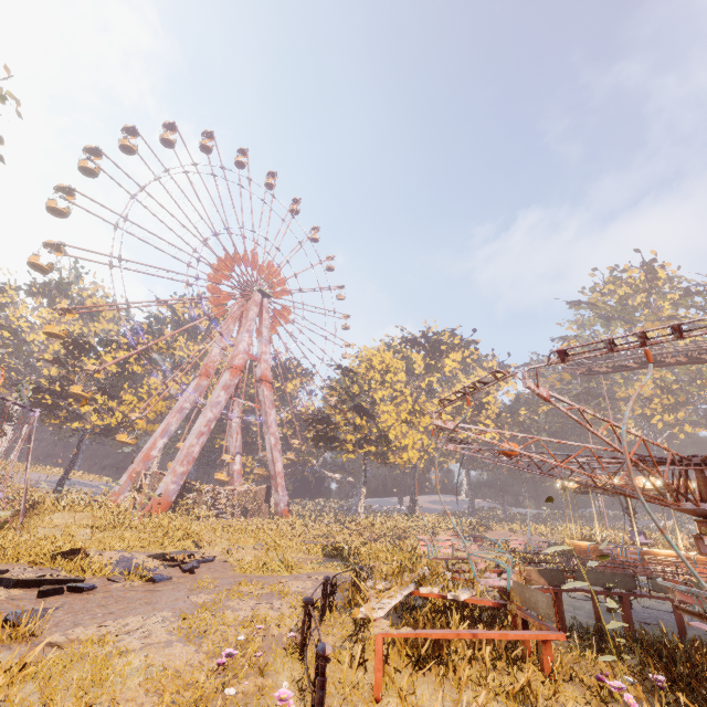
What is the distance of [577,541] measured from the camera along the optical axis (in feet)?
72.7

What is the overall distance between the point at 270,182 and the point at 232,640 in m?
57.8

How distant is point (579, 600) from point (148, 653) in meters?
13.3

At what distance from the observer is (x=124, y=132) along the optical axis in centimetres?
3625

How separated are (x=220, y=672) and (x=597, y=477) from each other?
22.2 feet

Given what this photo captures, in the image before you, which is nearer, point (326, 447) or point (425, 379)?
point (326, 447)

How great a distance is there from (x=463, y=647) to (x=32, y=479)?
54.6 m

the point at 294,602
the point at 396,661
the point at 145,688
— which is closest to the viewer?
the point at 145,688

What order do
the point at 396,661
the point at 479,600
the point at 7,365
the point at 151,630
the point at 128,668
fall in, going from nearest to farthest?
the point at 128,668 → the point at 396,661 → the point at 151,630 → the point at 479,600 → the point at 7,365

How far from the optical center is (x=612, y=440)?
6366 centimetres

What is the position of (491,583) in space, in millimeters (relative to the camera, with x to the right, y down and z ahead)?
(1748, 2927, 4492)

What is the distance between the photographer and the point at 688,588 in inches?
123

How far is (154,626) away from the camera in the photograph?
5.89 m

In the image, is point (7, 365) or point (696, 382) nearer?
point (696, 382)

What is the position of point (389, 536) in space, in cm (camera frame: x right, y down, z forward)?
(360, 1831, 3541)

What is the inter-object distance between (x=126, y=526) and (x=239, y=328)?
27896mm

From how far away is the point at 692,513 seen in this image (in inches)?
250

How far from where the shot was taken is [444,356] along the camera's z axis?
2158 inches

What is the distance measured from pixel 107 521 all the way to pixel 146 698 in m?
21.4

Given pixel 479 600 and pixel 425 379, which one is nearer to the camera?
pixel 479 600

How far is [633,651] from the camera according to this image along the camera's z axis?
6.56 meters

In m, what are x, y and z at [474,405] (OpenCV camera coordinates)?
(18.17, 7.88, 53.09)

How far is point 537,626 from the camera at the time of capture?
5367 millimetres
